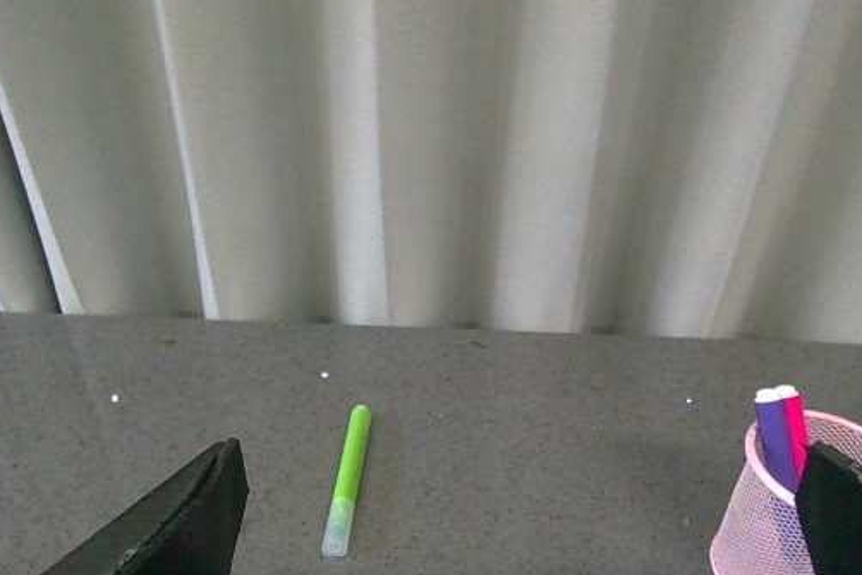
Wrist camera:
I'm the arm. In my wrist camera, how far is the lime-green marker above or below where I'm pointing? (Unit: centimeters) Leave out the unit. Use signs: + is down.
26.3
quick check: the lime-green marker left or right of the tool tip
left
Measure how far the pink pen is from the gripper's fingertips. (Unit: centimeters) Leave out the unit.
32.3
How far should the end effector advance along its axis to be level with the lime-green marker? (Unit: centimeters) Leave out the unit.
23.3
